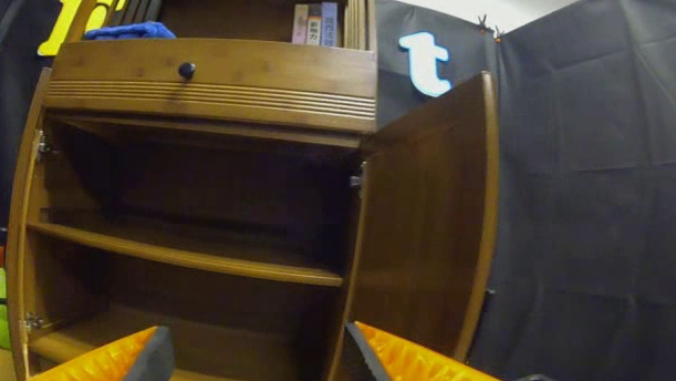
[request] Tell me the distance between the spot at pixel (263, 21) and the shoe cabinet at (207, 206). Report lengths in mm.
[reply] ~630 millimeters
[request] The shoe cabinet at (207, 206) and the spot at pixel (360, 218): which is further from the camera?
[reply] the shoe cabinet at (207, 206)
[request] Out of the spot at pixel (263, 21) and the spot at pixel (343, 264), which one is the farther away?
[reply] the spot at pixel (263, 21)
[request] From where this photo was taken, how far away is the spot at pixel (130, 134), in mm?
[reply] ~571 millimeters
